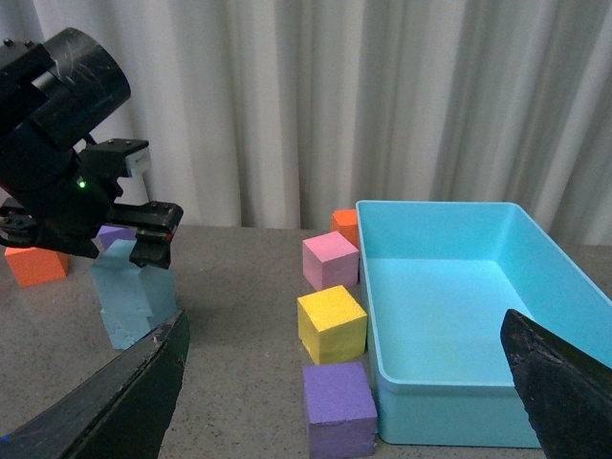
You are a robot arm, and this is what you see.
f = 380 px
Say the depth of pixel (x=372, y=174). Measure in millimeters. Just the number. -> 714
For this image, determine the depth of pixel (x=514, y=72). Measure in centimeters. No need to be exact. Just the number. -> 58
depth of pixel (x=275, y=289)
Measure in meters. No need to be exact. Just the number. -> 0.56
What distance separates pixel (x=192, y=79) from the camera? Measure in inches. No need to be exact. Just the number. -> 23
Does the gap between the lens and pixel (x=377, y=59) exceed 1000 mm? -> no
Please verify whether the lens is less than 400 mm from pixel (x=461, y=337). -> no
